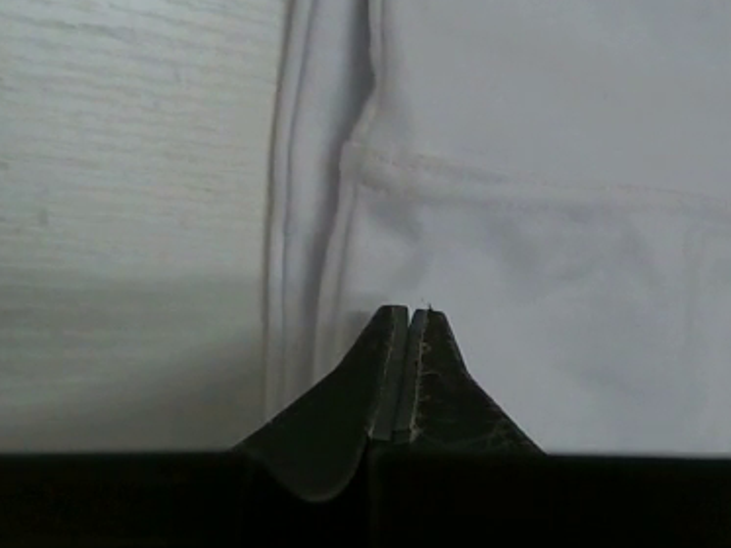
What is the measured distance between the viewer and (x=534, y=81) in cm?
18.4

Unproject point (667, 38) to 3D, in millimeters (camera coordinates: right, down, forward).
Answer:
(87, -68, 211)

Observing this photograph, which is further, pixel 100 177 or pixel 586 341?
pixel 586 341

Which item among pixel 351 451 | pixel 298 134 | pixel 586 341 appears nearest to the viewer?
pixel 351 451

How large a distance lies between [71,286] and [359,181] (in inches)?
2.36

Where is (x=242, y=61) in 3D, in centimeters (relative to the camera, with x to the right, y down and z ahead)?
(-2.5, -4.4, 16.0)

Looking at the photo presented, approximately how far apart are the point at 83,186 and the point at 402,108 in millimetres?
65

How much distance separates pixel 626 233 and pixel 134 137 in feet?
0.41

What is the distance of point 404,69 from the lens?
163 millimetres

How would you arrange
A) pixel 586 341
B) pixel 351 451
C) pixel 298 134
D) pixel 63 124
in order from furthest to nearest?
pixel 586 341
pixel 298 134
pixel 63 124
pixel 351 451

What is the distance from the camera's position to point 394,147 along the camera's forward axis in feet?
0.54

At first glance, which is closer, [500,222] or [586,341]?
[500,222]

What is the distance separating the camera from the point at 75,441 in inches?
6.14

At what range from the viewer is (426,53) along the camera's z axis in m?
0.17

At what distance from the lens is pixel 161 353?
161mm

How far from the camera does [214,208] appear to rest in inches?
6.37

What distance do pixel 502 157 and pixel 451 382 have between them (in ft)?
0.29

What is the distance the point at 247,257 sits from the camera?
6.58 inches

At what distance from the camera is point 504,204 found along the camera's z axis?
0.18 meters

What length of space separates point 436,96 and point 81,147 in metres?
0.07

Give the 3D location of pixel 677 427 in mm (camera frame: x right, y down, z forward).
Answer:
(94, 46, 225)

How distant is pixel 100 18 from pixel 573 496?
0.455ft

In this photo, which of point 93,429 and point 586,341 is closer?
point 93,429
